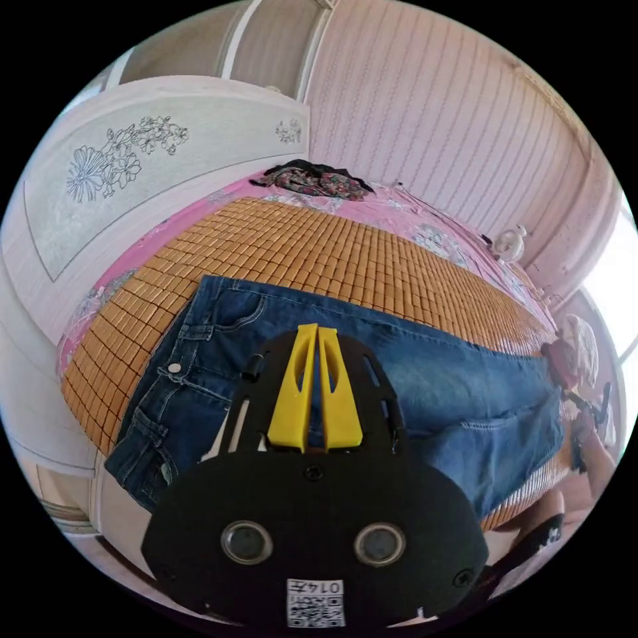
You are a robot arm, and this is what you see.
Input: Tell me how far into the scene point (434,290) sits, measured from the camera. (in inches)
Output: 20.0
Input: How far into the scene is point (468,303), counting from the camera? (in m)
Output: 0.528
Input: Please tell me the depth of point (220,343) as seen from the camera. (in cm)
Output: 26.8
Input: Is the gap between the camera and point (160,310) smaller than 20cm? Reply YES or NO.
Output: NO.
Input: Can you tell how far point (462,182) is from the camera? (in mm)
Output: 1183
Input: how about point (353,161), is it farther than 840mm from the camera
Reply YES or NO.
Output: YES.
